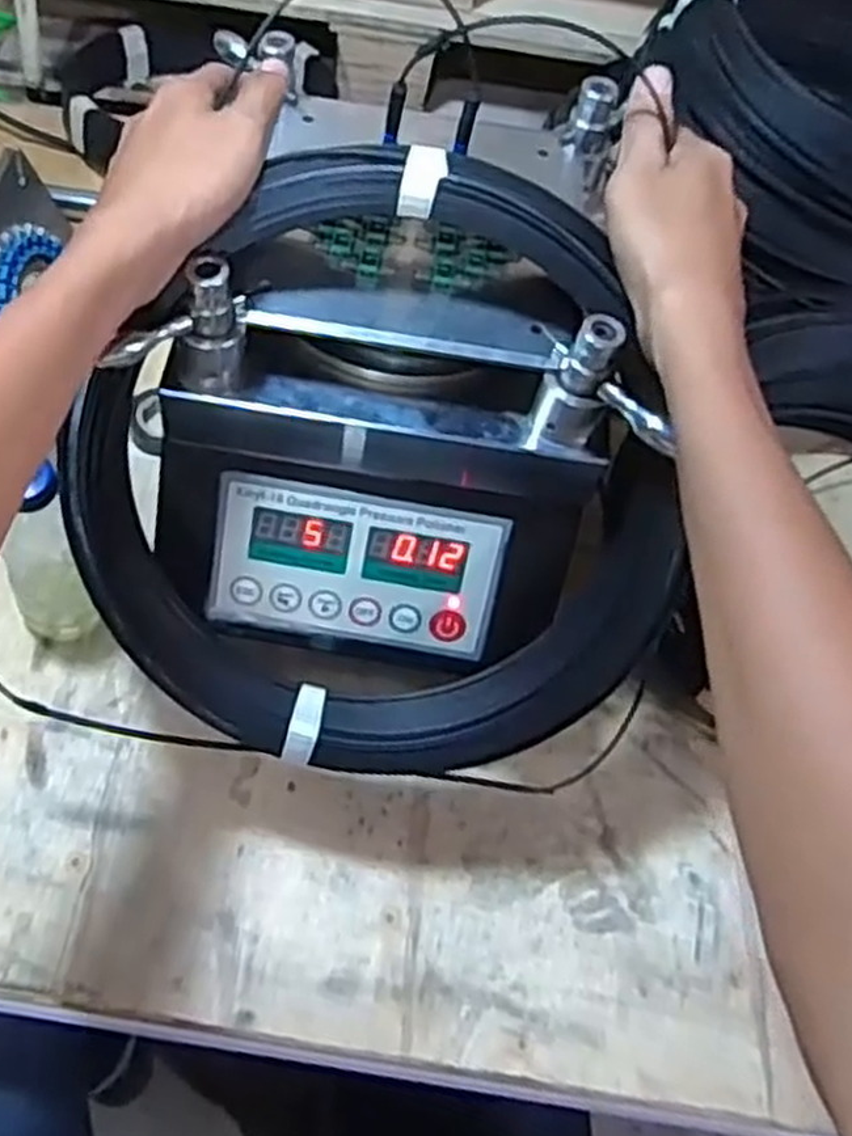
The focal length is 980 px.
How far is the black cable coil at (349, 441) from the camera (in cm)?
48.4
